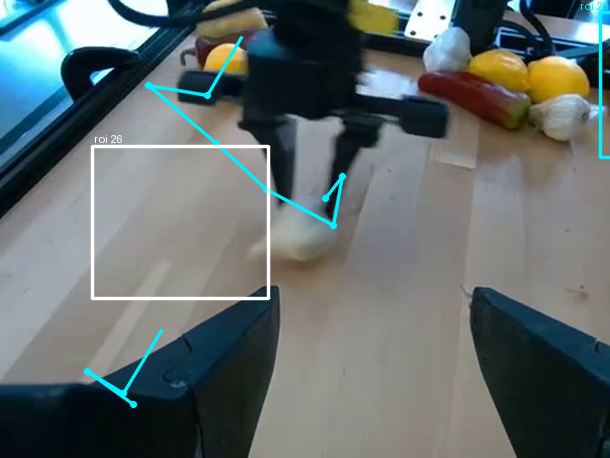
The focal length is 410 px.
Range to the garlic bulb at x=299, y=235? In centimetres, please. Maybe 31 centimetres.
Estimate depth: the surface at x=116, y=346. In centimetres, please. 29 centimetres, roughly.
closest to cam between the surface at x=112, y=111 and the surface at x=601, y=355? The surface at x=601, y=355 is in front.
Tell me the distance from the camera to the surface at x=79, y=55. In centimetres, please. About 45 centimetres from the camera.
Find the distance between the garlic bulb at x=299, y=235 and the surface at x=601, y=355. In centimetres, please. Roughly 25 centimetres in a straight line.
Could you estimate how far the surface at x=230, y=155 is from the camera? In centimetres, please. 41 centimetres or so.
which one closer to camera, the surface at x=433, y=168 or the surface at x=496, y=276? The surface at x=496, y=276 is nearer.
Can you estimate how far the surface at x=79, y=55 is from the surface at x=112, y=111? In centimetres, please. Roughly 7 centimetres in a straight line.
